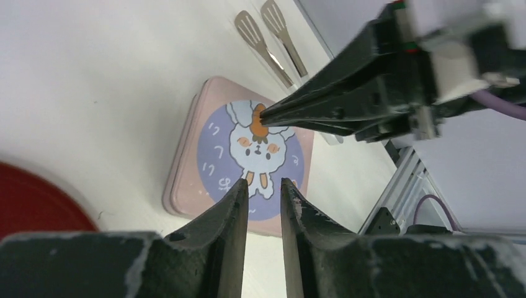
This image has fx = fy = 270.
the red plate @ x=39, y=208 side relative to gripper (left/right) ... Left.
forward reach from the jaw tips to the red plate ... 4.7 cm.
